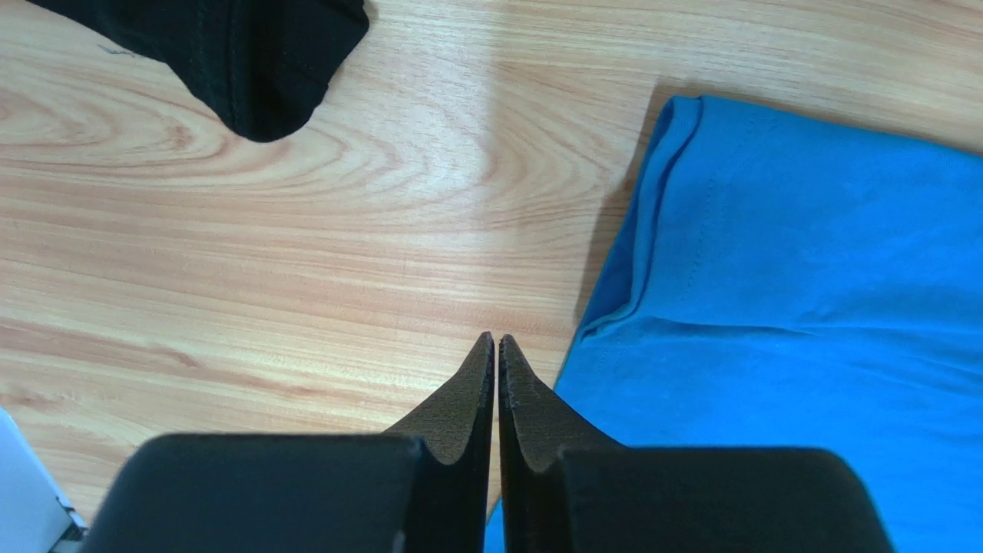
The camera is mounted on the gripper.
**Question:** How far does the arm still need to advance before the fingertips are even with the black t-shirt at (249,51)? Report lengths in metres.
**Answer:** 0.039

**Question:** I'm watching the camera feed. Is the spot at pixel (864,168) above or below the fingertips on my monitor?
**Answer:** above

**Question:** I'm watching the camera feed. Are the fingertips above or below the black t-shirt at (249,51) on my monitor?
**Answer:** below

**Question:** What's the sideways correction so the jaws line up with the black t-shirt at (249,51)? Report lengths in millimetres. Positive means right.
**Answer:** -61

